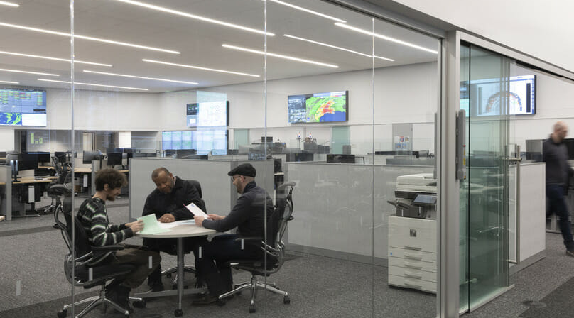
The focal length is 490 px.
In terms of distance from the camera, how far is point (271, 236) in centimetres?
269

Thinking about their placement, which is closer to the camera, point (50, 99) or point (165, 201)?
point (50, 99)

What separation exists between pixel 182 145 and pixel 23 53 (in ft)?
2.46

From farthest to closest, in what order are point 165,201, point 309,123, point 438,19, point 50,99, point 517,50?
1. point 517,50
2. point 438,19
3. point 309,123
4. point 165,201
5. point 50,99

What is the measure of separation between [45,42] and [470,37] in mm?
3131

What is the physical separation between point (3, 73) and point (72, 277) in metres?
0.79

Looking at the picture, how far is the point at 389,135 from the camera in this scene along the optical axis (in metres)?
3.46

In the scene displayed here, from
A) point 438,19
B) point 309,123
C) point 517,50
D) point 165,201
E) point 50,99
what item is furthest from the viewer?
point 517,50

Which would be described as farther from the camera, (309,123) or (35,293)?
(309,123)

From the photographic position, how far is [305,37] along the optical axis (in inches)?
113

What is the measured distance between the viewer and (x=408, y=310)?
3667mm

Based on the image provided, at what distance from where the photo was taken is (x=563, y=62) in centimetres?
554

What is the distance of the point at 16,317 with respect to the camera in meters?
2.14

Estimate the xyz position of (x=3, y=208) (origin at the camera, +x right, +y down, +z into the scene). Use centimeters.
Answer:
(-102, 18, 191)

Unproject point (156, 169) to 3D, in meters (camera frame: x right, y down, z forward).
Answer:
(-0.58, 0.05, 2.32)

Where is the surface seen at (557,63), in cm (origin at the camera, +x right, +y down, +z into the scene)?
(313, -111, 536)

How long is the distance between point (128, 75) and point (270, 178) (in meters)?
0.92

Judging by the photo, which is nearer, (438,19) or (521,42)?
(438,19)

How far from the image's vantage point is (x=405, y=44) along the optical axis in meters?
3.55

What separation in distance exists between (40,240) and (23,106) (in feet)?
2.04

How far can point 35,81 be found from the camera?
6.15ft

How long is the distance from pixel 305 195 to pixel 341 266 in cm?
63

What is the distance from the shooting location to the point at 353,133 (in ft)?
10.2
